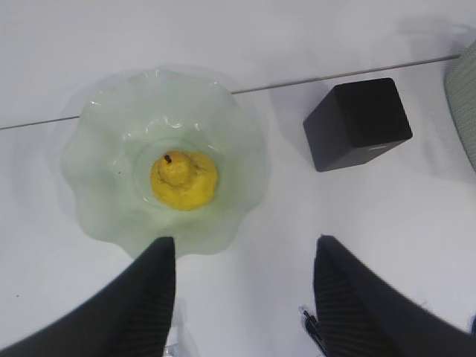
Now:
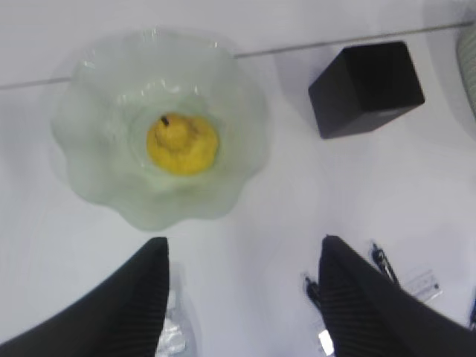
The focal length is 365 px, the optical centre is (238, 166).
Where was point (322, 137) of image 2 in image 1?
[317, 169]
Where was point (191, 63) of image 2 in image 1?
[192, 102]
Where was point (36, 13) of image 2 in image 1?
[46, 58]
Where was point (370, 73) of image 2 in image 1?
[359, 110]
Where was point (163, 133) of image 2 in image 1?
[165, 170]
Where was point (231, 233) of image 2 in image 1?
[232, 265]
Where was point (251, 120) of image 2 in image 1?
[249, 154]
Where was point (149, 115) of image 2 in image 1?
[152, 152]
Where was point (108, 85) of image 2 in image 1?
[114, 124]
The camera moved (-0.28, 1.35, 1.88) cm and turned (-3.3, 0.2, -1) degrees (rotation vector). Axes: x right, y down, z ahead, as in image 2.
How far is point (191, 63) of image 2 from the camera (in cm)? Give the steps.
Match in image 1: (192, 102)
Lens distortion: small
With the camera's turn undone = (192, 102) rotated by (3.3, -0.2, 1) degrees = (191, 79)
Parallax in y = 79 − 63 = 16 px
Pixels from centre = 79 − 166 = -87 px
Depth = (focal length × move down − pixels from centre × move ahead) / parallax = (365 × 1.35 − (-87) × 1.88) / 16 = (492.75 − (-163.56)) / 16 = 656.31 / 16 = 41.0 cm
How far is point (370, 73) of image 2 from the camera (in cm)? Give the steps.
Match in image 1: (359, 110)
Lens distortion: small
With the camera's turn undone = (359, 110) rotated by (3.3, -0.2, 1) degrees = (360, 90)
Parallax in y = 90 − 73 = 17 px
Pixels from centre = 90 − 166 = -76 px
Depth = (focal length × move down − pixels from centre × move ahead) / parallax = (365 × 1.35 − (-76) × 1.88) / 17 = (492.75 − (-142.88)) / 17 = 635.63 / 17 = 37.4 cm
